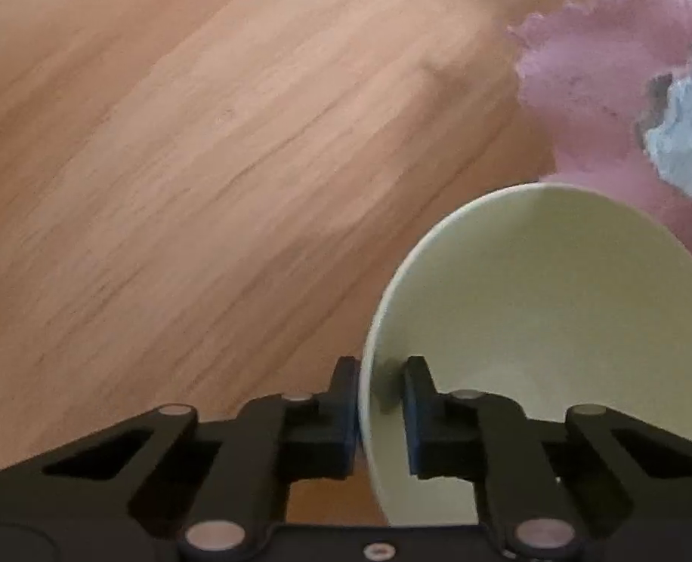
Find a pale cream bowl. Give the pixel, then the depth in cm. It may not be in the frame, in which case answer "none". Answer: [563, 320], 16 centimeters
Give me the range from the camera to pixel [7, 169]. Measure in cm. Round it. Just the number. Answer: 18
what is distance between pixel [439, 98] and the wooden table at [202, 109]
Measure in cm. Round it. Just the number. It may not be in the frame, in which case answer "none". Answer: 9
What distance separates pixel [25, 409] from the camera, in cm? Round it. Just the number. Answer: 16
